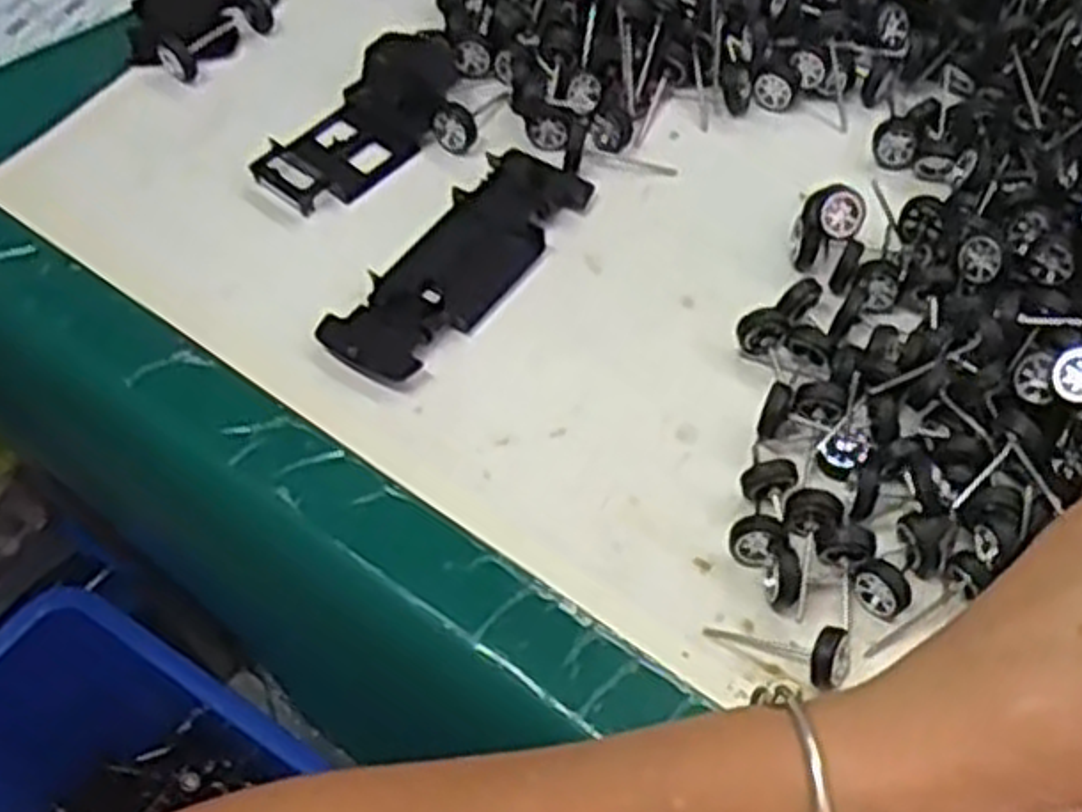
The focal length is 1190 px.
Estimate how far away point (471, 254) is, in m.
0.470
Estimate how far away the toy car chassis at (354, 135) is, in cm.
51.4
